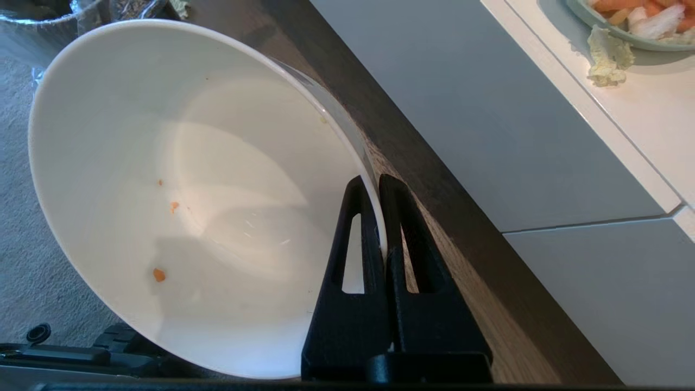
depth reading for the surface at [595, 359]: 64.6 cm
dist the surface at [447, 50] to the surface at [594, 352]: 63.0 cm
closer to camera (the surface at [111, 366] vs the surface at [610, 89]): the surface at [610, 89]
